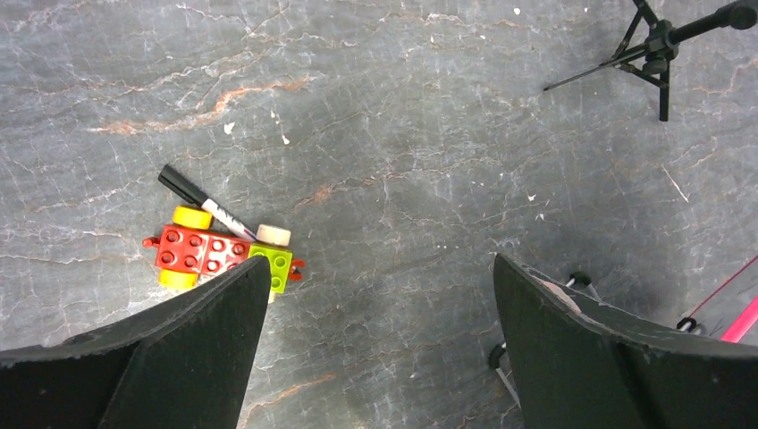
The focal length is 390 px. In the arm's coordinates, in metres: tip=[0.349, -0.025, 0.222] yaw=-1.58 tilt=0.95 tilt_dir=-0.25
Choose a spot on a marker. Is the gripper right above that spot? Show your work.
Marker: at (172, 179)
Where the gripper would land: (308, 243)
Gap right in the image ≈ -0.109 m
Gap up in the image ≈ 0.052 m
Image right, in the arm's axes = (cos(yaw), sin(yaw)) = (cos(-1.58), sin(-1.58)) = (-0.009, -1.000)
Image up, in the arm's axes = (-sin(yaw), cos(yaw)) = (1.000, -0.009)
Move = gap right · image right + gap up · image up = -0.109 · (-0.009, -1.000) + 0.052 · (1.000, -0.009) = (0.053, 0.109) m
Target = tip + move = (0.349, -0.025) + (0.053, 0.109) = (0.402, 0.084) m
Distance to move = √(0.053² + 0.109²) = 0.121 m
Lined up (within 0.02 m)? 0.121 ≥ 0.02, so no
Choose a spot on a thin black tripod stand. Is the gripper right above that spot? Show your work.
Thin black tripod stand: at (653, 67)
Where the gripper would land: (308, 243)
Gap right in the image ≈ 0.348 m
Gap up in the image ≈ 0.179 m
Image right, in the arm's axes = (cos(yaw), sin(yaw)) = (cos(-1.58), sin(-1.58)) = (-0.009, -1.000)
Image up, in the arm's axes = (-sin(yaw), cos(yaw)) = (1.000, -0.009)
Move = gap right · image right + gap up · image up = 0.348 · (-0.009, -1.000) + 0.179 · (1.000, -0.009) = (0.176, -0.350) m
Target = tip + move = (0.349, -0.025) + (0.176, -0.350) = (0.525, -0.375) m
Distance to move = √(0.176² + (-0.350)²) = 0.392 m
Lined up (within 0.02 m)? 0.392 ≥ 0.02, so no
